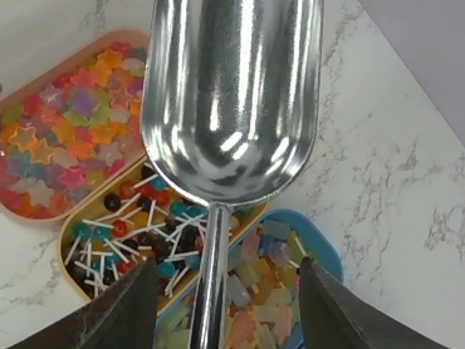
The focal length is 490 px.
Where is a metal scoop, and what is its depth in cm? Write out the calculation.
Location: (235, 55)
Edges: (151, 164), (298, 174)
Span in pixels = √((298 - 151)² + (174 - 164)²) = 147 px
Actual span ≈ 4.8 cm
Distance = focal length · actual span / span in pixels = 490 · 4.8 / 147 = 16.0 cm
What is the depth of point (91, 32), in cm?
45.1
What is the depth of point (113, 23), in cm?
46.0
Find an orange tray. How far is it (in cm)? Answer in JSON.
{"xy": [131, 232], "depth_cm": 40.4}
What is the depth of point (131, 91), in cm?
43.0
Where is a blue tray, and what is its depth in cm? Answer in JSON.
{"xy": [267, 306], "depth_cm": 43.5}
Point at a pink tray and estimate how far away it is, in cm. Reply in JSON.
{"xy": [53, 131], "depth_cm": 39.9}
